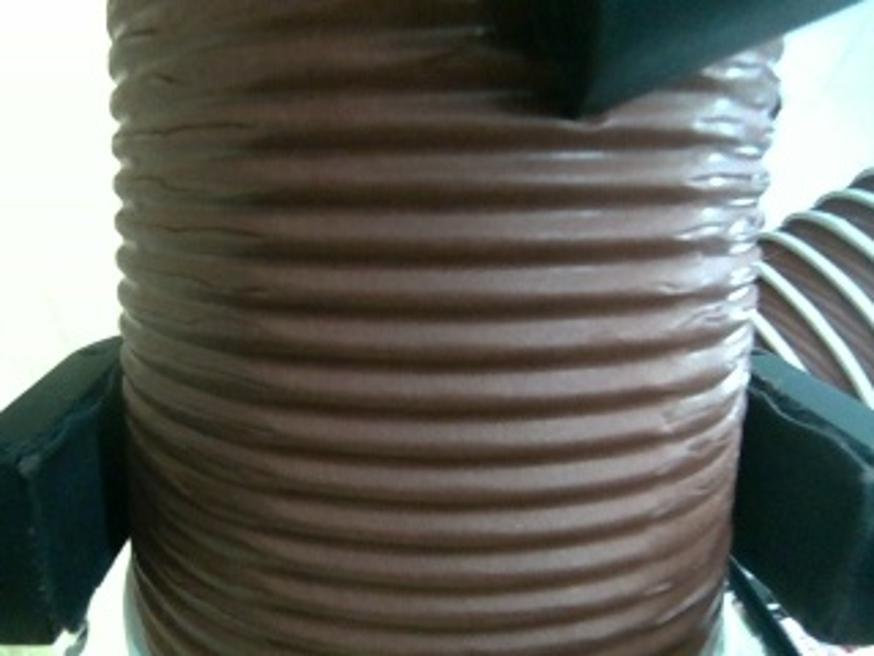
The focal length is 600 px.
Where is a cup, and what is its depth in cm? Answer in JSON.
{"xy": [438, 381], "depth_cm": 4.9}
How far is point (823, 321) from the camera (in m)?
0.209
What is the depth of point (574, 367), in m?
0.050
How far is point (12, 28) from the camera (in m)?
0.266
